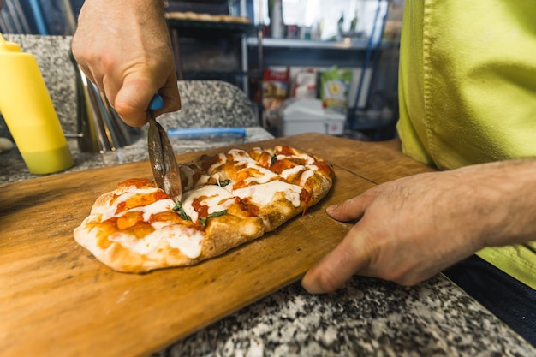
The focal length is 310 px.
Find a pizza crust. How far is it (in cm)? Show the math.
Position in the image: (202, 211)
Endpoints: (81, 244), (330, 169)
Apparent span = √((330 − 81)² + (244 − 169)²) = 260 px
True span ≈ 26.9 cm
Distance = focal length × true span / apparent span = 310 × 26.9 / 260 = 32.1 cm
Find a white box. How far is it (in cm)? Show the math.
Position in the image: (308, 118)
Endpoints: (277, 116), (344, 121)
Apparent span = √((344 − 277)² + (121 − 116)²) = 67 px
True span ≈ 22.9 cm
Distance = focal length × true span / apparent span = 310 × 22.9 / 67 = 106.0 cm
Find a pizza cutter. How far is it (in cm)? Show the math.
Position in the image: (163, 154)
Endpoints: (151, 99), (175, 201)
Apparent span = √((175 − 151)² + (201 − 99)²) = 105 px
True span ≈ 11.4 cm
Distance = focal length × true span / apparent span = 310 × 11.4 / 105 = 33.7 cm
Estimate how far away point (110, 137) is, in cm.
54.1
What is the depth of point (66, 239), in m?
0.305
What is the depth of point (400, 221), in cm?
24.0
